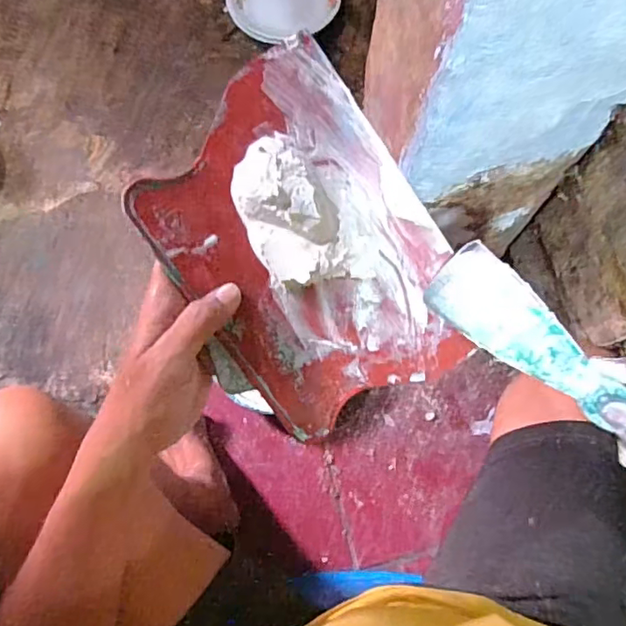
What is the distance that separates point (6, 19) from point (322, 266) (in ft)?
3.682

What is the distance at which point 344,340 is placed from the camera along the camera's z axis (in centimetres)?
33.2

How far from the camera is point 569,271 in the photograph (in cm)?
64.6

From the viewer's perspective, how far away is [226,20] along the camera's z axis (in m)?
1.120

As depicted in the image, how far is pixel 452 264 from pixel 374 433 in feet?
1.679

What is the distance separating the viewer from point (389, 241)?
333 mm

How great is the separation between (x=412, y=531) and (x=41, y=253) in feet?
2.313

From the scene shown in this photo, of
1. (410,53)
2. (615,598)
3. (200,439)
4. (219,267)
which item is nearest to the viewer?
(219,267)

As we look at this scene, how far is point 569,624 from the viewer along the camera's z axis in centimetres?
49.5

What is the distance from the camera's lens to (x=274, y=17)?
107.5cm

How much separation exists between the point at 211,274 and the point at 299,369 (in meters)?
0.075

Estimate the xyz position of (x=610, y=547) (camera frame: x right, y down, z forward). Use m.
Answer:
(0.273, 0.215, 0.524)

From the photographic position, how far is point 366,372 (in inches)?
13.23

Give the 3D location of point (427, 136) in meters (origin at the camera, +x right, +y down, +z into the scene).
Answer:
(0.094, -0.146, 0.462)

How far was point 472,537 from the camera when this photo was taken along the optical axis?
0.543 meters

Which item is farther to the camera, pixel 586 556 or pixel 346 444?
pixel 346 444

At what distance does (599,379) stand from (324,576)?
0.551 m

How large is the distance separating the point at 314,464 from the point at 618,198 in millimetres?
507

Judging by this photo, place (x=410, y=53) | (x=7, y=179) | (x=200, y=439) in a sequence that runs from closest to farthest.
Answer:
1. (x=410, y=53)
2. (x=200, y=439)
3. (x=7, y=179)

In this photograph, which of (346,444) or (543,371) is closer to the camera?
(543,371)

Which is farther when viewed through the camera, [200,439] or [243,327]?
[200,439]

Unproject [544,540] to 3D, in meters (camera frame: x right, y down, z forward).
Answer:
(0.212, 0.209, 0.524)

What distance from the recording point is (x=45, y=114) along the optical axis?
102.5 centimetres
